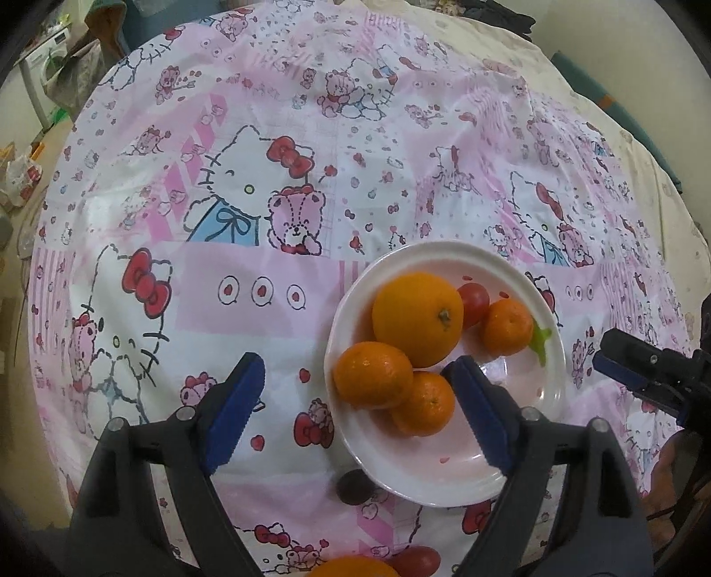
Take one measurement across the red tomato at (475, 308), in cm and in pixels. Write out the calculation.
Physical size ≈ 3.1 cm
Opposite edges: (471, 282), (478, 323)
Size in the image = √((478 − 471)² + (323 − 282)²) = 42 px
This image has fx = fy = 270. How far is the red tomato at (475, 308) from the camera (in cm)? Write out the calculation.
Depth = focal length × physical size / size in the image = 270 × 3.1 / 42 = 19.9 cm
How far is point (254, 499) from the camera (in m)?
0.120
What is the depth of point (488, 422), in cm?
7.3
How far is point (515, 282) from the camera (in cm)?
21.0
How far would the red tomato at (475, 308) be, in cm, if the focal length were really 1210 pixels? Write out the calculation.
Depth = focal length × physical size / size in the image = 1210 × 3.1 / 42 = 89.3 cm
